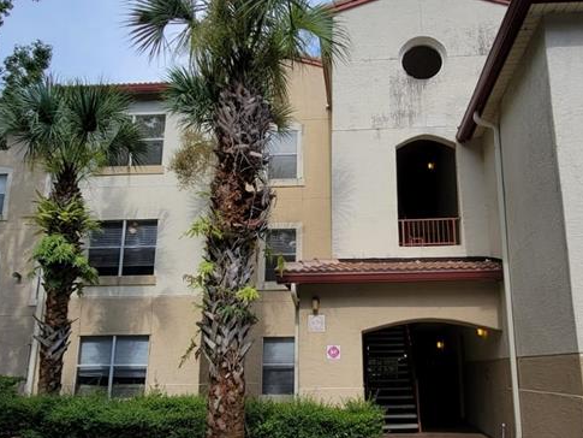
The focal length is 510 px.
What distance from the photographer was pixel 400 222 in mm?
11369

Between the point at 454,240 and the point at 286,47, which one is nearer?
the point at 286,47

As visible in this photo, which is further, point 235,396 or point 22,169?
point 22,169

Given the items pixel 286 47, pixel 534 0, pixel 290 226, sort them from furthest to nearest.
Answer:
pixel 290 226 → pixel 286 47 → pixel 534 0

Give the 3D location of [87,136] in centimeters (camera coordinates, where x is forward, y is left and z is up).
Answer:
(1177, 438, 177)

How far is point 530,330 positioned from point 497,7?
25.8 ft

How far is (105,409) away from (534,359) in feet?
22.3

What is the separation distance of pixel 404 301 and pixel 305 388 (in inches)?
98.5

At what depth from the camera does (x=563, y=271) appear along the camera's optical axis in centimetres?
662

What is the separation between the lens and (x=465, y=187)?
10805 mm

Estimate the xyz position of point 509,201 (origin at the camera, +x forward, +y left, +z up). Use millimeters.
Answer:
(8976, -3954, 313)

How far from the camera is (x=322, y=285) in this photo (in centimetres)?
1003

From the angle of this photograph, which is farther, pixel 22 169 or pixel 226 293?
pixel 22 169

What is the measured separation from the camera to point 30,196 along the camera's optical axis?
50.4ft

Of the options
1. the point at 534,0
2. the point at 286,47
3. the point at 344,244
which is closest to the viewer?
the point at 534,0

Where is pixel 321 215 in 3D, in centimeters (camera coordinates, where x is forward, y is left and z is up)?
(1325, -83, 7)

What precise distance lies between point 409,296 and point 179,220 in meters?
6.81

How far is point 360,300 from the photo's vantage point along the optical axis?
992 cm

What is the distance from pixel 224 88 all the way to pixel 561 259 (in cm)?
585

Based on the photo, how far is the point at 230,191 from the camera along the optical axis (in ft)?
27.3

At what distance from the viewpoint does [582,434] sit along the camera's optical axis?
5987 mm

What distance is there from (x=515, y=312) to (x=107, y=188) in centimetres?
1090

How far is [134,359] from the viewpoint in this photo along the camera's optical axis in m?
13.1
